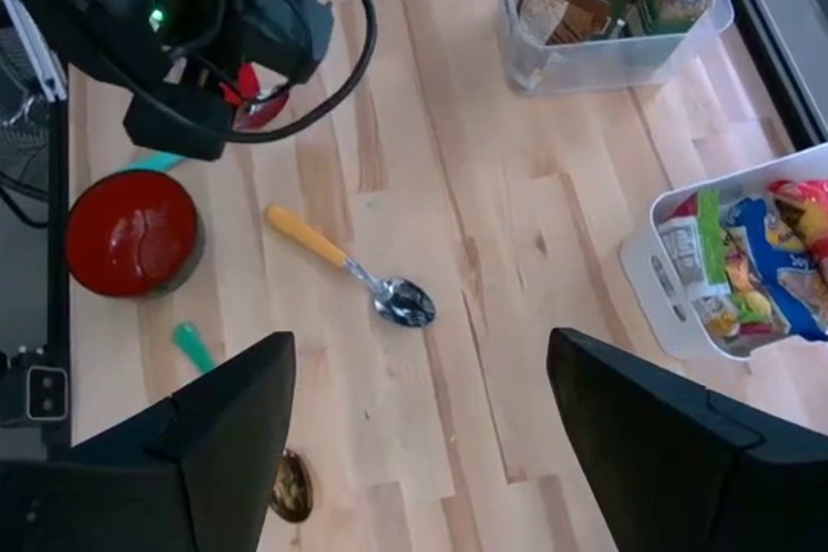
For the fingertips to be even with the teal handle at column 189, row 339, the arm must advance 30.5 centimeters.
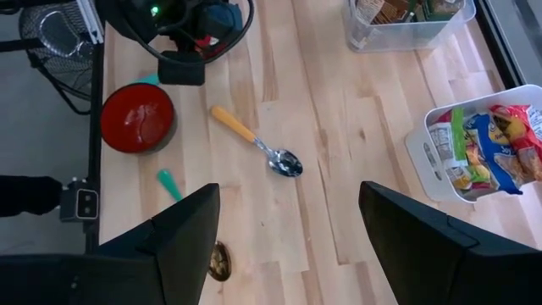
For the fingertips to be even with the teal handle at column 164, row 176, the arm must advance 31.3 centimeters.
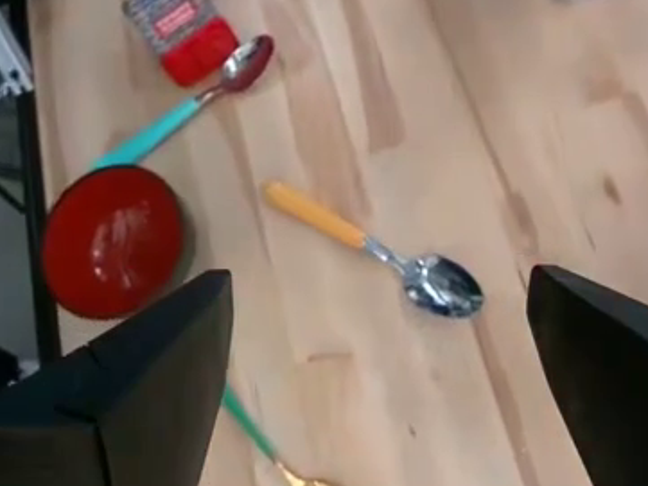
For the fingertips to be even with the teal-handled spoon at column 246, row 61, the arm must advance 41.1 centimeters.
